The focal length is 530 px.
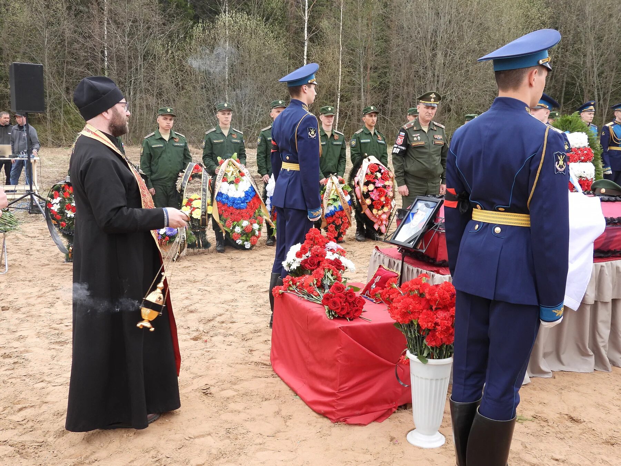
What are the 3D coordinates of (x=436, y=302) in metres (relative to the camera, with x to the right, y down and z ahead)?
(0.70, 0.38, 2.95)

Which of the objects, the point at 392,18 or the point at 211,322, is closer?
the point at 211,322

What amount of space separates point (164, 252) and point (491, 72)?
715 inches

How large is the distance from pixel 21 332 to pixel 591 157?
5.52 m

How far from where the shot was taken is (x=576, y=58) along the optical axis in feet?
83.8

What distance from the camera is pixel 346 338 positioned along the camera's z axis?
3238 mm

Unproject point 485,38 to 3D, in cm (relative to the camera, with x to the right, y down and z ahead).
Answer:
(711, -790, 2167)

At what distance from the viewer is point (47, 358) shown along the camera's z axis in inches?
171

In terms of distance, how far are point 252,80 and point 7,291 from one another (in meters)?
16.5

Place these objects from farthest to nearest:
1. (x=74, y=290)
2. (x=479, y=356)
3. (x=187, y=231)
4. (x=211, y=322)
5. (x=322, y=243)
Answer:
(x=187, y=231), (x=211, y=322), (x=322, y=243), (x=74, y=290), (x=479, y=356)

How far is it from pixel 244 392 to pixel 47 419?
1.27m

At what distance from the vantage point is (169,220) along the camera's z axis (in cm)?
291

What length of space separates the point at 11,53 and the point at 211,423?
22.9 meters

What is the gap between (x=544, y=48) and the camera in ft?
7.28

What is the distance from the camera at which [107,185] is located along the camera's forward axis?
2771 mm

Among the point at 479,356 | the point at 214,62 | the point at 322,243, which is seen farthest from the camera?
the point at 214,62

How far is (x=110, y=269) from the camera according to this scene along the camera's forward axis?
2943 millimetres

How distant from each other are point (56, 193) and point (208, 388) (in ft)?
14.7

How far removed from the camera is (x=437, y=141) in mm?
7137

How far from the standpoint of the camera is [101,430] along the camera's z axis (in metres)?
3.21

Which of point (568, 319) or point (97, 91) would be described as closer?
point (97, 91)

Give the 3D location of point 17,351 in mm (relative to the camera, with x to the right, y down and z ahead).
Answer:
(-2469, 997, 4500)

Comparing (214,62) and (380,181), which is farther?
(214,62)
